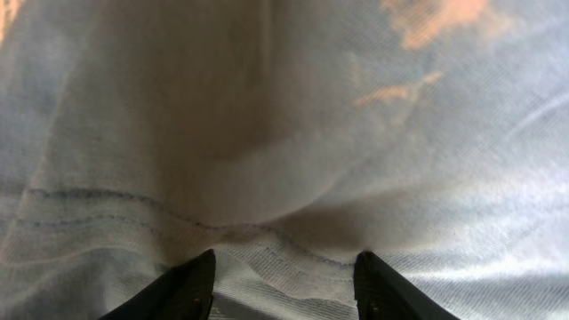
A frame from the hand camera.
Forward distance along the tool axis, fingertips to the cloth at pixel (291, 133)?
0.4 in

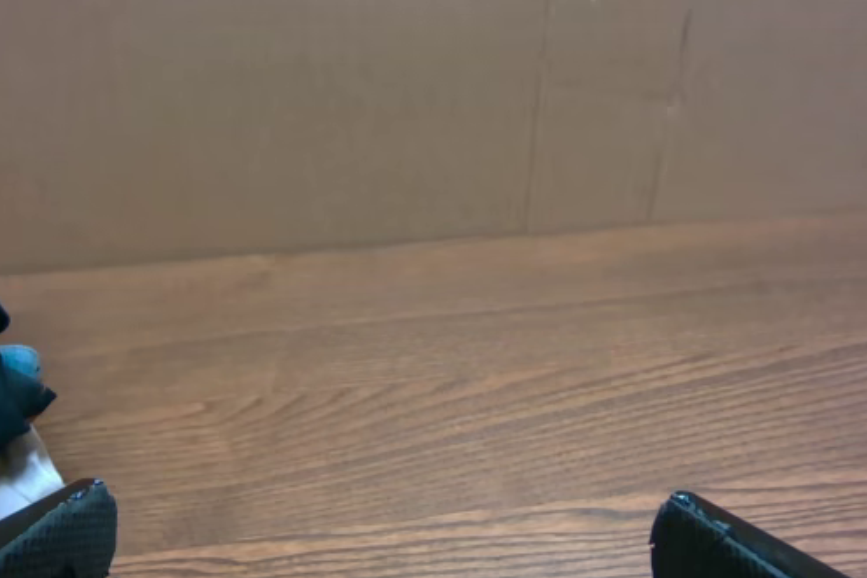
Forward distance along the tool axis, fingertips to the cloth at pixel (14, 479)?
5.9 in

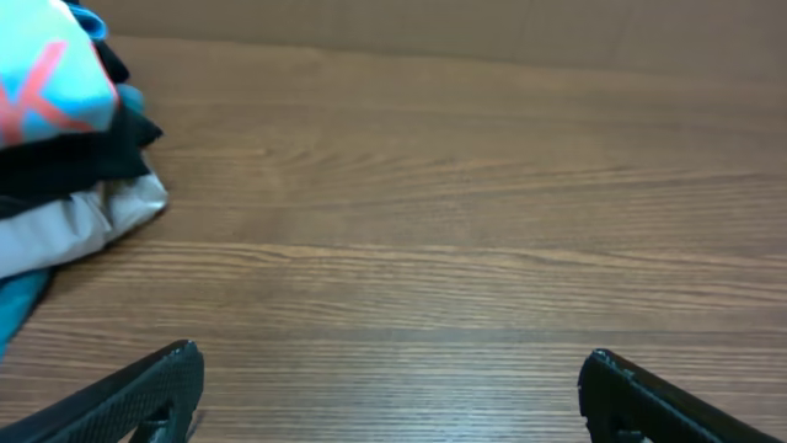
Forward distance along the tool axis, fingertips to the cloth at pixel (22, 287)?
5.0 in

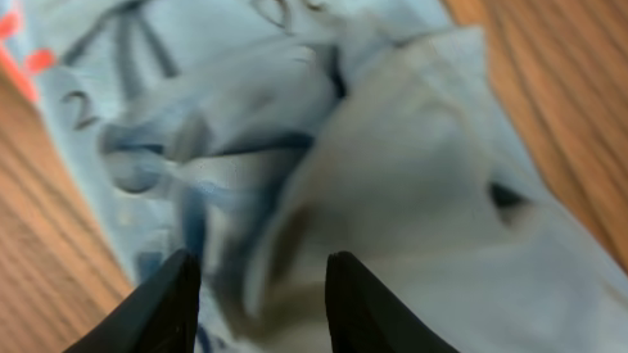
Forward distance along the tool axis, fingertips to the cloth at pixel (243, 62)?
2.5 in

